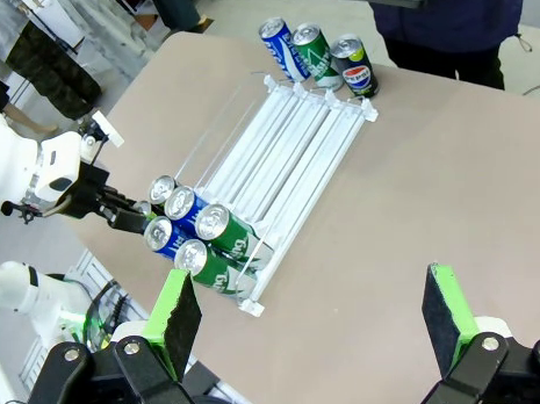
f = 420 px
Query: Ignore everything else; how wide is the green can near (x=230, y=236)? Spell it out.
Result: Five centimetres
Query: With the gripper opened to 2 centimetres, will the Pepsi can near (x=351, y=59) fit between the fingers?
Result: No
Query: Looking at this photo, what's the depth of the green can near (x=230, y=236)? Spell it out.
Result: Fifty-two centimetres
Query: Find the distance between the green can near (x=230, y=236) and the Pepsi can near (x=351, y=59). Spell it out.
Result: Thirty-two centimetres
